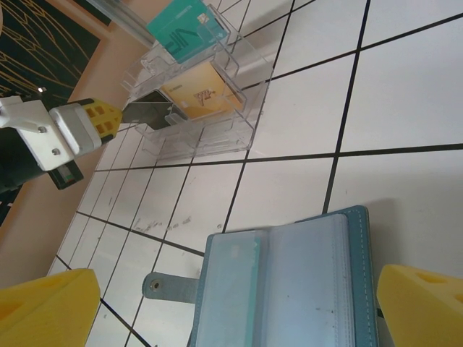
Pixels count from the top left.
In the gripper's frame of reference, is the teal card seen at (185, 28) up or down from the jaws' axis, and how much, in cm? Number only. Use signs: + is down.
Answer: -7.8
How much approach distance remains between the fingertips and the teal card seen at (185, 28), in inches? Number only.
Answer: 10.1
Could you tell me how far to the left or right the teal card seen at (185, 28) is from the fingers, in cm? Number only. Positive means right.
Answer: -4.9
